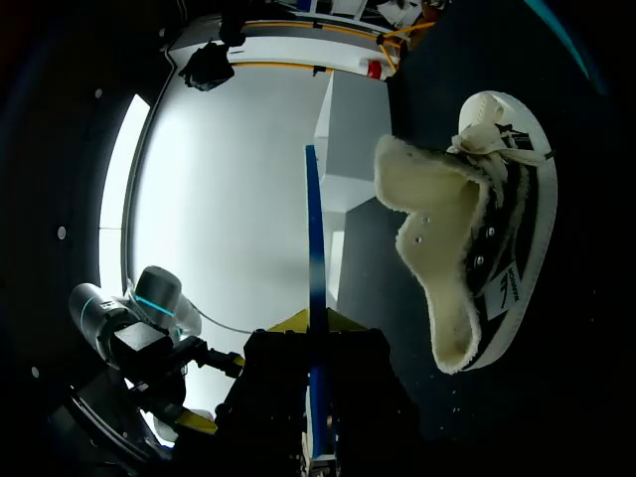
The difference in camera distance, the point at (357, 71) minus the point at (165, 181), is 24 cm.
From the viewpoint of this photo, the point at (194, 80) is 96 cm away.
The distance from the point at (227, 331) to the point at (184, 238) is 89 cm.
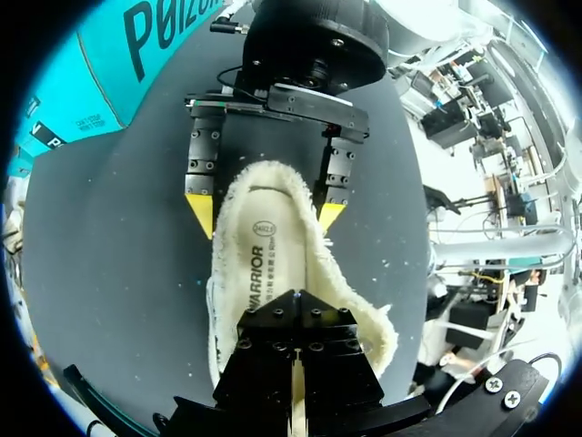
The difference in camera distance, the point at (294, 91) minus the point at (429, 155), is -152 cm.
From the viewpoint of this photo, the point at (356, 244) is 20 cm away.
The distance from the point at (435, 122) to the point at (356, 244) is 207 cm.
